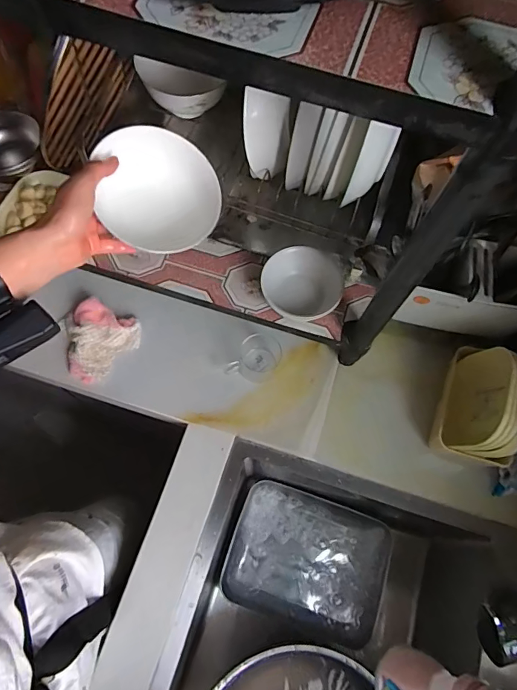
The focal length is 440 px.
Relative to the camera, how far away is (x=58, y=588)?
1.456ft

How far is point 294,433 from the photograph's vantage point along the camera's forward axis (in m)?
0.638

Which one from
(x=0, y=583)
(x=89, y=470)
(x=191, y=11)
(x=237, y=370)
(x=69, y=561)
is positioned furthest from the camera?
(x=89, y=470)

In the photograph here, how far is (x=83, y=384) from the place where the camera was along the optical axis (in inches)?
26.04

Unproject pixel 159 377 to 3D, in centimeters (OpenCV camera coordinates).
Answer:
(-15.0, 4.9, 67.1)

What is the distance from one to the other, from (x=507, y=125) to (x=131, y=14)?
239 mm

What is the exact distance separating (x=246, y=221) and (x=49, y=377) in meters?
0.383

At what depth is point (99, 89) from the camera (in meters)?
0.615

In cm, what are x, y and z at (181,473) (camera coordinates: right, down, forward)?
(-10.9, 18.2, 62.3)

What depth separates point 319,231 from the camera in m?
0.593

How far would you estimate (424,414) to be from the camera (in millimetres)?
675

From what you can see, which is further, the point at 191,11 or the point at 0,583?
the point at 0,583

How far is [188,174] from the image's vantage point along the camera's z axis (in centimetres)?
49.9

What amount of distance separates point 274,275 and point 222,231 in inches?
5.03

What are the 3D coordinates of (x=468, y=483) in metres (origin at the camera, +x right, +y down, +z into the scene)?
(0.305, 0.201, 0.641)

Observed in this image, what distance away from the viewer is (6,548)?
0.436m

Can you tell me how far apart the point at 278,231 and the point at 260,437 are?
31.0 centimetres

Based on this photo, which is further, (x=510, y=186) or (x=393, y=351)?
(x=393, y=351)

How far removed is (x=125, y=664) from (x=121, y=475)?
77.4cm

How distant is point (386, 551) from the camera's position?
756 millimetres

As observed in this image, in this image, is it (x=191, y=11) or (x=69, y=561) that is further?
(x=69, y=561)

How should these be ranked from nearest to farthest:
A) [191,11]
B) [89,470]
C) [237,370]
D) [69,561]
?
[191,11]
[69,561]
[237,370]
[89,470]

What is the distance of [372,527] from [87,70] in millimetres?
812
